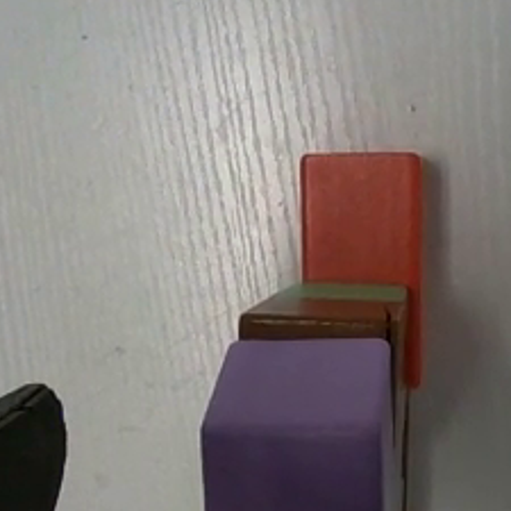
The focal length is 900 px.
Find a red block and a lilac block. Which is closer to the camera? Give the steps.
Red block: pixel (362, 198), depth ≈ 22.1 cm
Lilac block: pixel (300, 473), depth ≈ 14.5 cm
Comparison: 14.5 < 22.1
Closer: lilac block
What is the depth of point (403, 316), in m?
0.190
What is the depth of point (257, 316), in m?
0.169
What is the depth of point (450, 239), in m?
0.249
